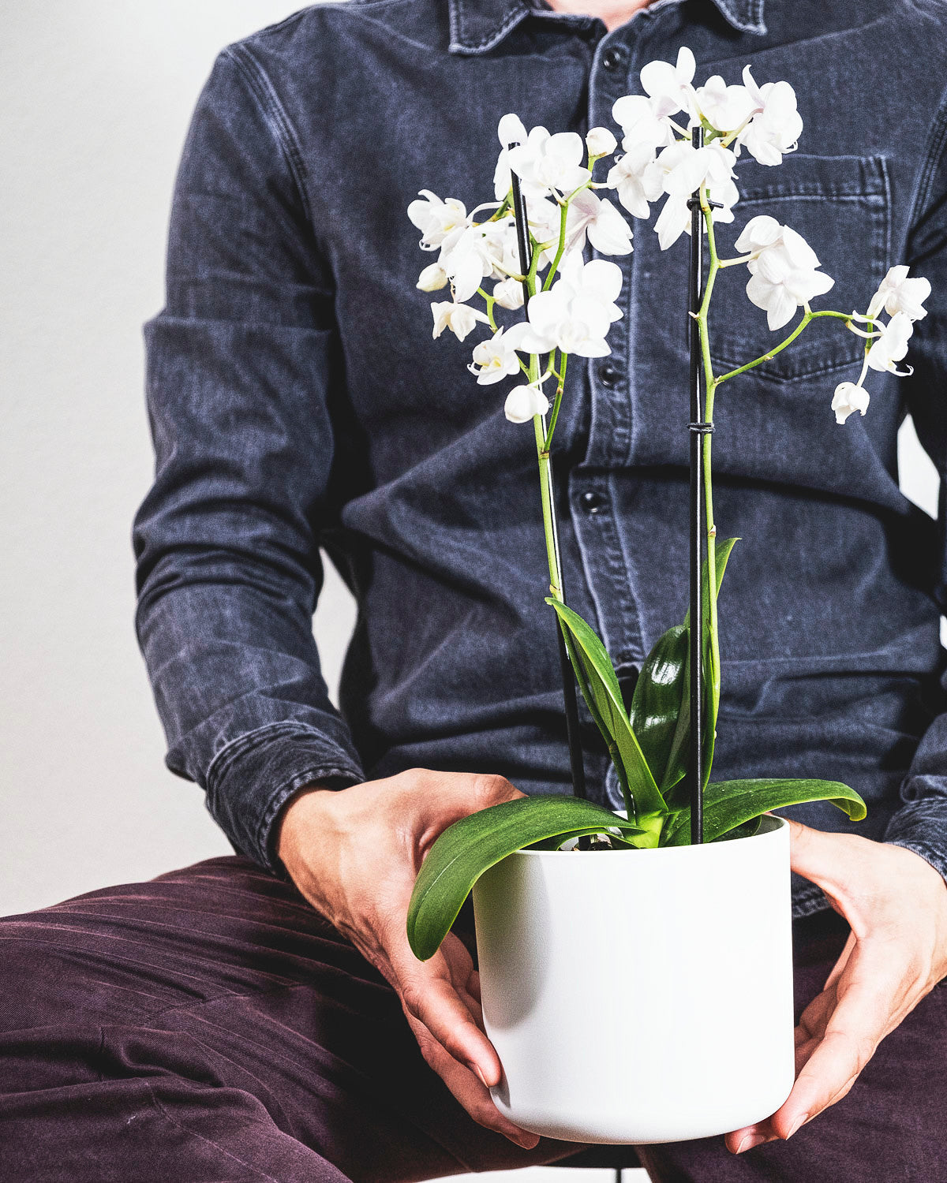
Prompt: Tell me the distance from the viewpoint to the black plant support stake at [694, 511].
(A) 0.763 meters (B) 1.170 meters
Response: (A) 0.763 meters

Prompt: is the white ceramic pot at [639, 988] thinner than 0.07 meters across
(A) No (B) Yes
Response: (A) No

Prompt: distance from camera to the orchid plant at [579, 333]?
(A) 0.476 meters (B) 1.071 meters (C) 0.714 meters (D) 1.606 meters
Response: (C) 0.714 meters

Prompt: How much jaw opening does the orchid flower stem at [705, 442] require?
Response: 0.004 meters

Prompt: I need the actual distance from the white ceramic pot at [639, 988] to the orchid plant at [579, 333], not the on-screen one.
(A) 0.925 meters (B) 0.276 meters (C) 0.505 meters
Response: (B) 0.276 meters

